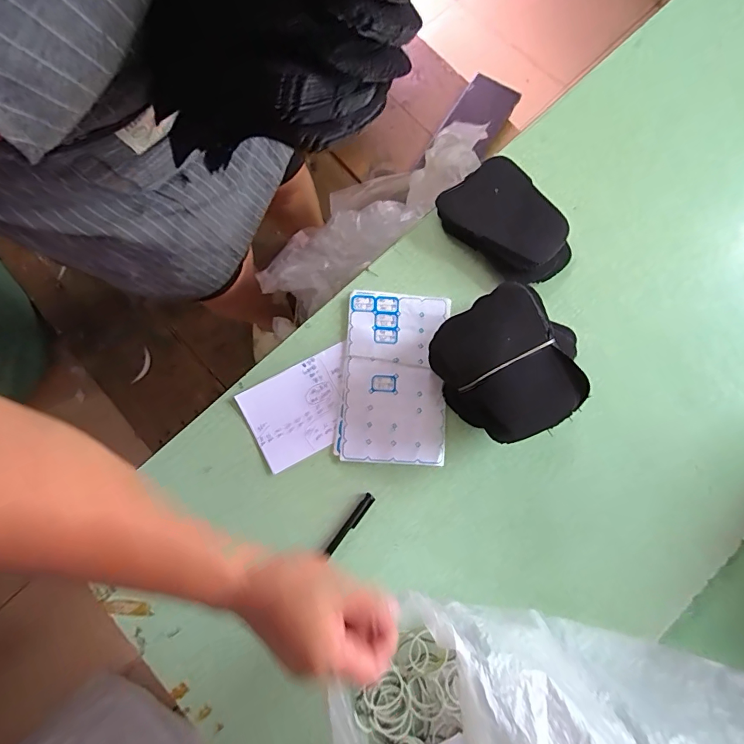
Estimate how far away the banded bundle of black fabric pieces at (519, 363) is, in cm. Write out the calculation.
Endpoints: (474, 301), (558, 425)
Physical span ≈ 16.3 cm
Apparent span = √((558 − 474)² + (425 − 301)²) = 150 px
Focal length ≈ 440 px
Depth = focal length × physical span / apparent span = 440 × 16.3 / 150 = 47.8 cm
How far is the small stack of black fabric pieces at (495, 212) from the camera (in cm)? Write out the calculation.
Endpoints: (465, 177), (555, 275)
Physical span ≈ 16.4 cm
Apparent span = √((555 − 465)² + (275 − 177)²) = 133 px
Depth = focal length × physical span / apparent span = 440 × 16.4 / 133 = 54.3 cm
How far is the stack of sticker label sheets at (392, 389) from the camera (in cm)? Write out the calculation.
Endpoints: (395, 293), (386, 463)
Physical span ≈ 20.1 cm
Apparent span = √((395 − 386)² + (463 − 293)²) = 170 px
Depth = focal length × physical span / apparent span = 440 × 20.1 / 170 = 52.0 cm
